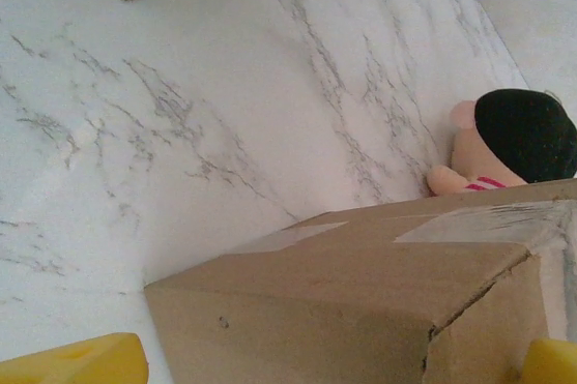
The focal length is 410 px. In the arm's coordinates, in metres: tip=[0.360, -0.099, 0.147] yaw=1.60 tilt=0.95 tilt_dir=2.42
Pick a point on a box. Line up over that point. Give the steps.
Box: pixel (350, 346)
Where the gripper would land: (166, 320)
Offset right in the image ≈ 0.006 m
Offset up in the image ≈ 0.002 m
Image right, in the arm's axes = (cos(yaw), sin(yaw)) = (cos(1.60), sin(1.60)) = (-0.029, 1.000)
Image up, in the arm's axes = (-sin(yaw), cos(yaw)) = (-1.000, -0.029)
Move = offset right × image right + offset up × image up = 0.006 × (-0.029, 1.000) + 0.002 × (-1.000, -0.029) = (-0.002, 0.006) m
Target = tip + move = (0.360, -0.099) + (-0.002, 0.006) = (0.358, -0.093) m
Length of the move = √((-0.002)² + 0.006²) = 0.006 m
Lined up before the move (within 0.02 m)? 0.006 < 0.02, so yes
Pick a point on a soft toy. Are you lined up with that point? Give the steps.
Soft toy: pixel (516, 139)
Where the gripper would land: (166, 320)
Offset right in the image ≈ 0.251 m
Offset up in the image ≈ 0.131 m
Image right, in the arm's axes = (cos(yaw), sin(yaw)) = (cos(1.60), sin(1.60)) = (-0.029, 1.000)
Image up, in the arm's axes = (-sin(yaw), cos(yaw)) = (-1.000, -0.029)
Move = offset right × image right + offset up × image up = 0.251 × (-0.029, 1.000) + 0.131 × (-1.000, -0.029) = (-0.138, 0.247) m
Target = tip + move = (0.360, -0.099) + (-0.138, 0.247) = (0.222, 0.148) m
Length of the move = √((-0.138)² + 0.247²) = 0.283 m
Lined up (within 0.02 m)? 0.283 ≥ 0.02, so no
